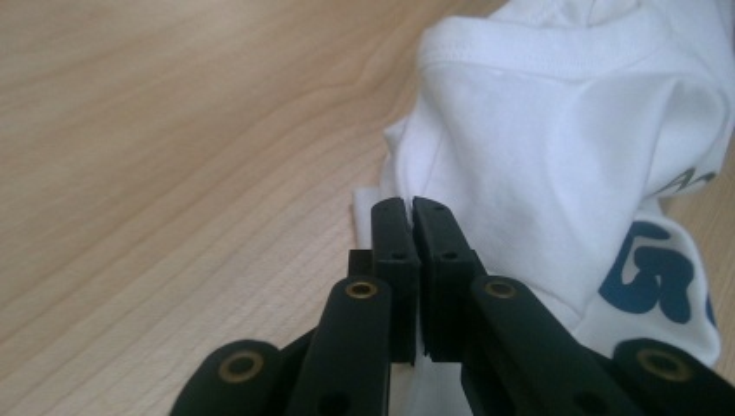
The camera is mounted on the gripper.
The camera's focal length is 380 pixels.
The estimated depth of the T-shirt located at (555, 137) from the camera is 5.2 inches.
The range from the camera to pixel (448, 278) is 3.0 inches.
Between pixel (541, 85) and pixel (148, 370), the lens is nearest to pixel (148, 370).
The camera's distance to pixel (420, 163) comes out to 5.2 inches.
The distance from the camera to pixel (215, 325) is 5.3 inches.
Pixel (162, 196) sits 5.9 inches from the camera.
Pixel (439, 293) has a depth from the camera of 3.0 inches.
